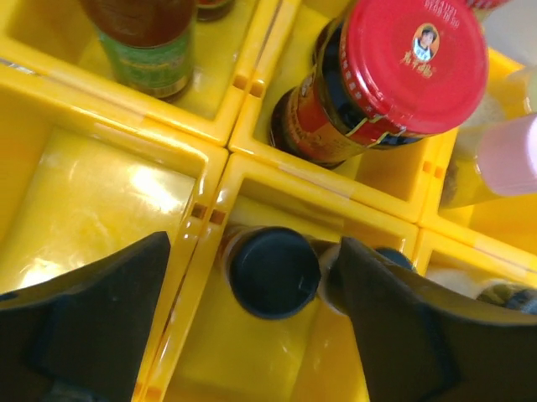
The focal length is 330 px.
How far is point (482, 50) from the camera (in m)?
0.136
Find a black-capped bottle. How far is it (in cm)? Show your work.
Position in the image: (273, 272)
Edges: (268, 227), (273, 320)
Size in pixels = sqrt((273 - 268)^2 + (320 - 227)^2) = 93 px
Actual size ≈ 3.9 cm
Depth = focal length * actual size / size in pixels = 330 * 3.9 / 93 = 13.8 cm
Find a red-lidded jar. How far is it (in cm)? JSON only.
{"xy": [411, 63], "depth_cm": 12.7}
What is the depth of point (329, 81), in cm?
14.2
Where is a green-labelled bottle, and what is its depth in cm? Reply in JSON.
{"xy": [147, 42], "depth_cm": 15.1}
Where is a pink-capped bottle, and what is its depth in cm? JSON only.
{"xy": [503, 159], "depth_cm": 19.0}
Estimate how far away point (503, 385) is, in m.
0.052
